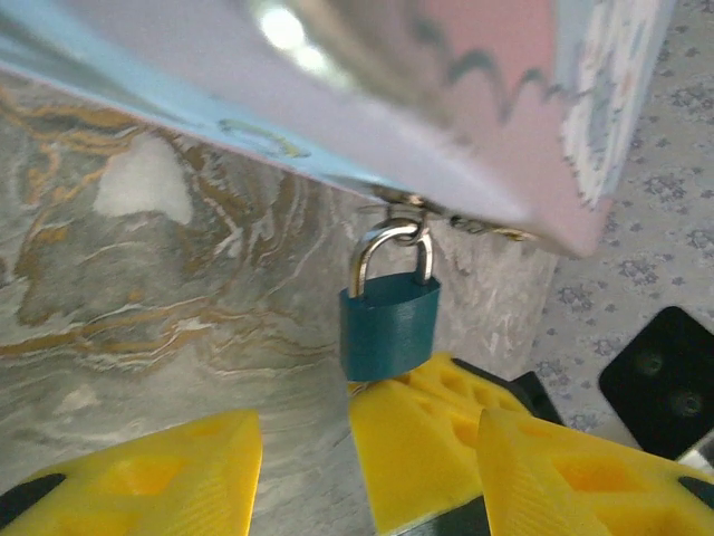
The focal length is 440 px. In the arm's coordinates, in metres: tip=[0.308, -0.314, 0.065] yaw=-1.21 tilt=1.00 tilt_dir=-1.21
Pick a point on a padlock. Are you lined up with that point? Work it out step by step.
Padlock: pixel (387, 312)
Where the gripper would land if lowered straight down: (211, 355)
Error right in the picture ≈ 0.017 m
Error up in the picture ≈ 0.019 m
Picture right, in the arm's axes = (cos(yaw), sin(yaw)) = (cos(-1.21), sin(-1.21)) = (0.353, -0.936)
Picture up, in the arm's axes = (-sin(yaw), cos(yaw)) = (0.936, 0.353)
Move = error right · picture right + error up · picture up = 0.017 · (0.353, -0.936) + 0.019 · (0.936, 0.353) = (0.024, -0.009) m
Goal = tip + move = (0.308, -0.314) + (0.024, -0.009) = (0.332, -0.323) m
Length of the move = √(0.024² + (-0.009)²) = 0.026 m
Lined up (within 0.02 m)? 0.026 ≥ 0.02, so no
